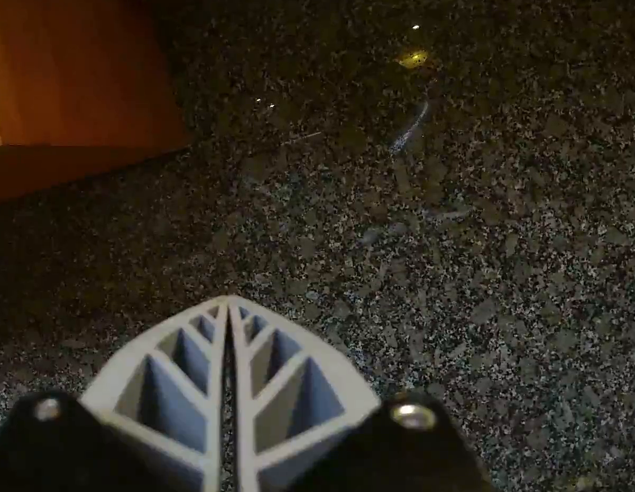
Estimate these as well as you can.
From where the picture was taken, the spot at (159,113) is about 448 mm away.
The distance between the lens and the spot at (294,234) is 506 mm.
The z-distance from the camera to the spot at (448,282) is 499 mm.
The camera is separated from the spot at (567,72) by 453 mm.
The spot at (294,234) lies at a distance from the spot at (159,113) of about 174 mm.
